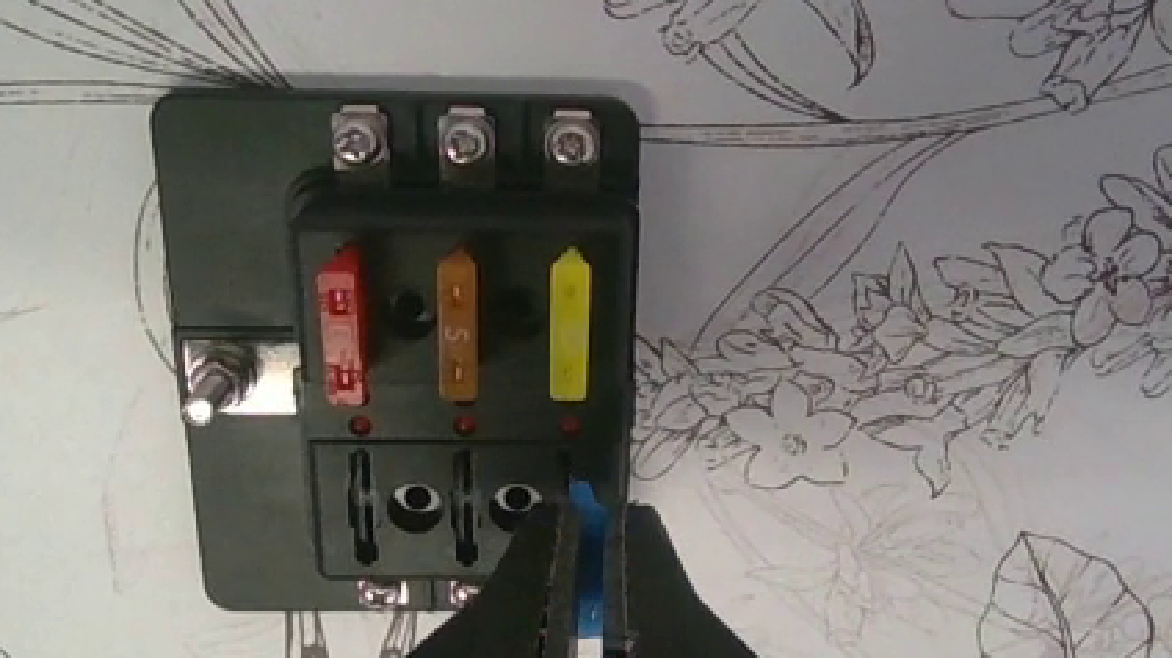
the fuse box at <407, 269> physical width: 7.1 cm.
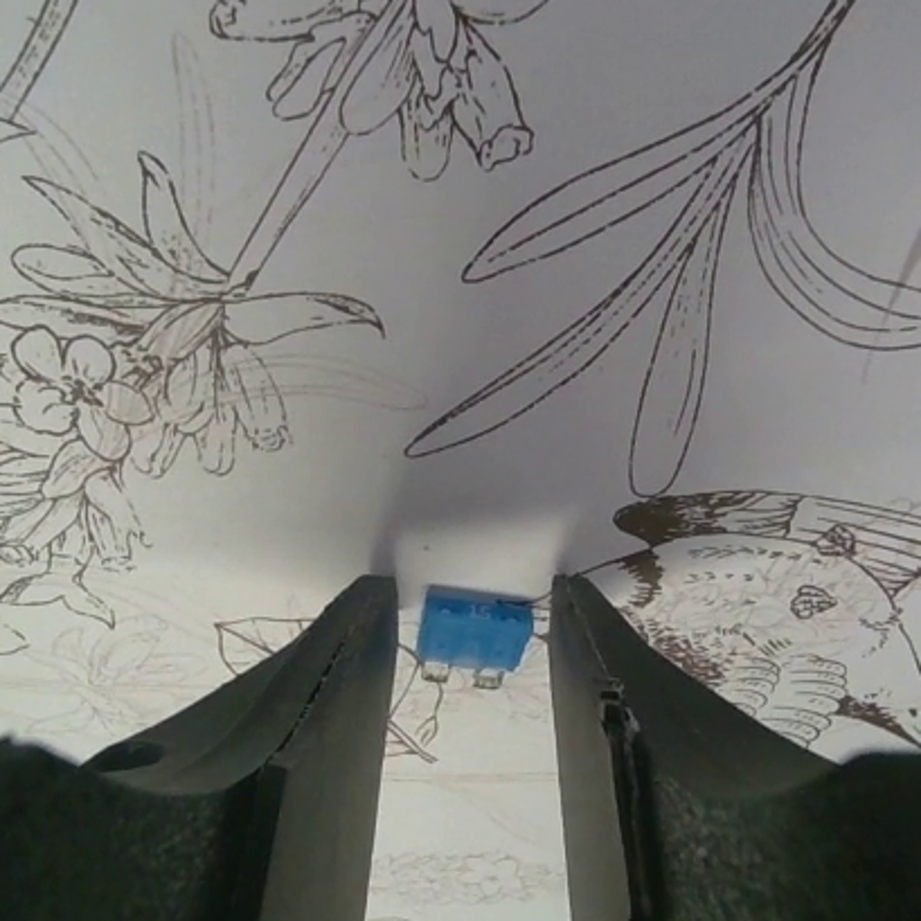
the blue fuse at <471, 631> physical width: 1.9 cm.
